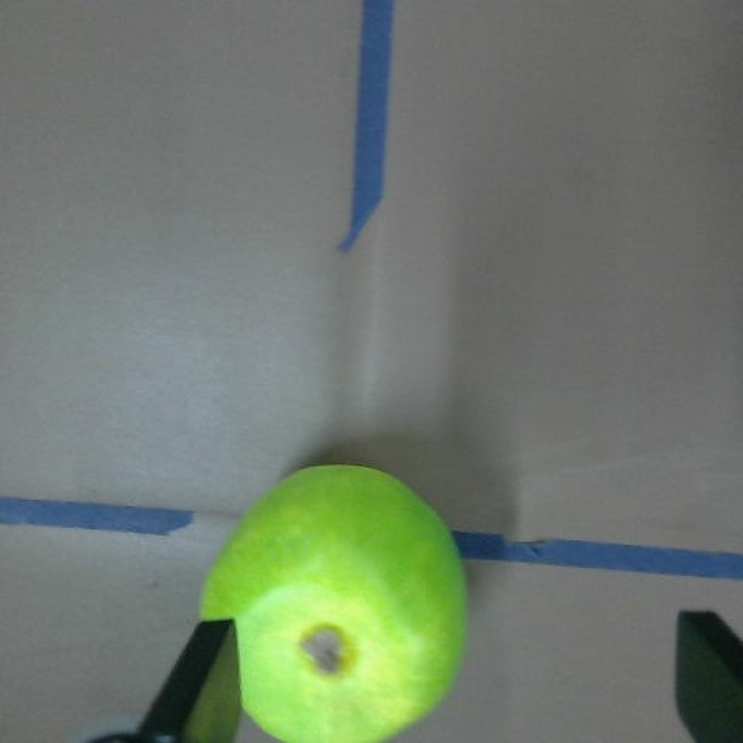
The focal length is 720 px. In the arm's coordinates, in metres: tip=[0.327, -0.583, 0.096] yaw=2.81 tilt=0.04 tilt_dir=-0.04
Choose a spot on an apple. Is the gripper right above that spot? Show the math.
Apple: pixel (339, 576)
Spot straight below the gripper: (447, 551)
Gap right in the image: about -0.029 m
Gap up in the image: about 0.001 m
Image right, in the arm's axes = (cos(yaw), sin(yaw)) = (cos(2.81), sin(2.81)) = (-0.946, 0.326)
Image up, in the arm's axes = (-sin(yaw), cos(yaw)) = (-0.326, -0.946)
Move = gap right * image right + gap up * image up = -0.029 * (-0.946, 0.326) + 0.001 * (-0.326, -0.946) = (0.027, -0.010) m
Goal = tip + move = (0.327, -0.583) + (0.027, -0.010) = (0.354, -0.593) m
Length of the move = sqrt(0.027^2 + (-0.010)^2) = 0.029 m
Lined up (within 0.02 m)? 0.029 >= 0.02, so no
